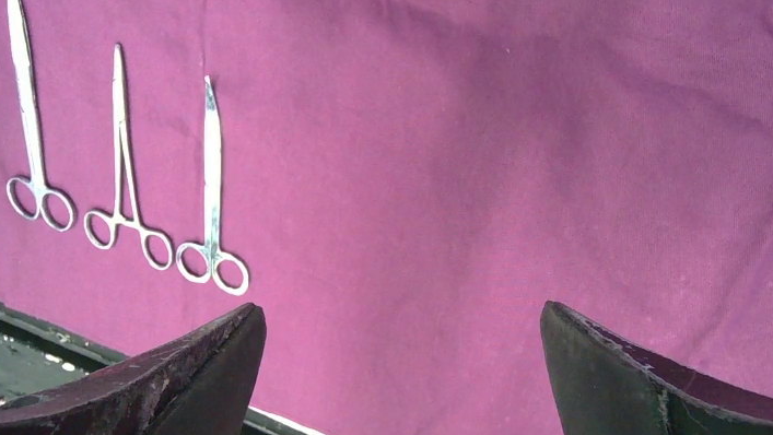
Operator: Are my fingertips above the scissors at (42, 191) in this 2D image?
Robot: No.
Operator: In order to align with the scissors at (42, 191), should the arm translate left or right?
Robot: Left!
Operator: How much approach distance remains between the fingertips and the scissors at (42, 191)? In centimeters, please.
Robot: 15.8 cm ahead.
